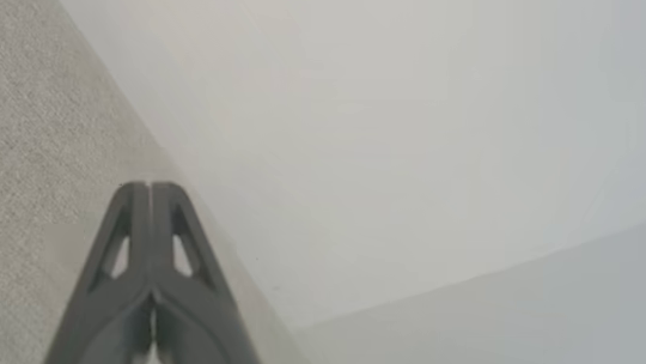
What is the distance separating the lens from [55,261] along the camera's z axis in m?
0.229

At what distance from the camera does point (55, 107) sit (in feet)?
0.869

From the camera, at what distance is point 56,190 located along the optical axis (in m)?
0.243

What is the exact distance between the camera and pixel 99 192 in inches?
10.91

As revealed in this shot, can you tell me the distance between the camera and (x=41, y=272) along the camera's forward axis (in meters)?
0.219

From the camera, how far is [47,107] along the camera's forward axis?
0.843 feet

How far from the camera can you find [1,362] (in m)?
0.188

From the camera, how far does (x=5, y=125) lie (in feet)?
0.736

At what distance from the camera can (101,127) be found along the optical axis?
0.988 feet
